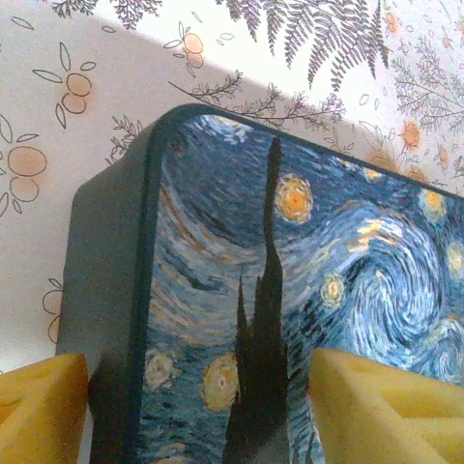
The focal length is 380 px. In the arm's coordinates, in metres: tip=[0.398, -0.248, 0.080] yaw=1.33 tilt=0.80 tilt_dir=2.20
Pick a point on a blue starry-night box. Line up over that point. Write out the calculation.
Blue starry-night box: pixel (237, 246)
Spot straight below the gripper: (199, 370)
Gap right in the image: about 0.001 m
Gap up in the image: about 0.029 m
Image right, in the arm's axes = (cos(yaw), sin(yaw)) = (cos(1.33), sin(1.33)) = (0.238, 0.971)
Image up, in the arm's axes = (-sin(yaw), cos(yaw)) = (-0.971, 0.238)
Move = gap right * image right + gap up * image up = 0.001 * (0.238, 0.971) + 0.029 * (-0.971, 0.238) = (-0.028, 0.008) m
New position = tip + move = (0.398, -0.248) + (-0.028, 0.008) = (0.370, -0.240) m
Distance to move = sqrt((-0.028)^2 + 0.008^2) = 0.029 m
Lined up before the move (within 0.02 m)? 0.029 >= 0.02, so no
